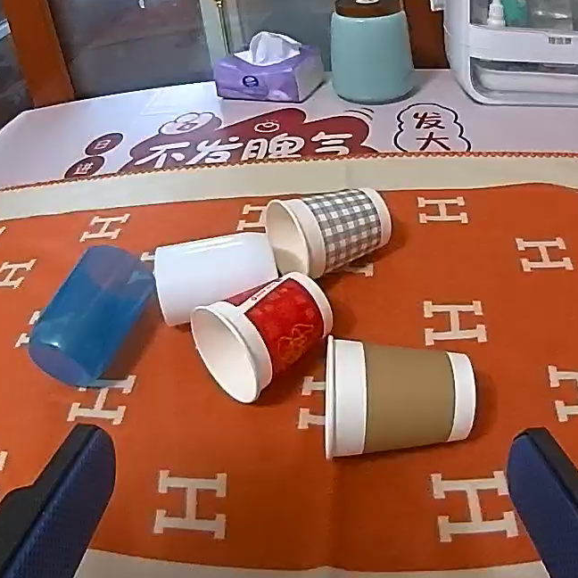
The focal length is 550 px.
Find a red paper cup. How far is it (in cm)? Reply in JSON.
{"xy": [250, 337], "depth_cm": 34.3}
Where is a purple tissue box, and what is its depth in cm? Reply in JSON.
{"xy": [289, 79], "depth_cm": 73.5}
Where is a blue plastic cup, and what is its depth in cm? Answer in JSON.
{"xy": [76, 337], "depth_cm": 38.1}
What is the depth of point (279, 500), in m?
0.322
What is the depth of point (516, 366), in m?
0.376
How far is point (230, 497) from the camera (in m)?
0.327
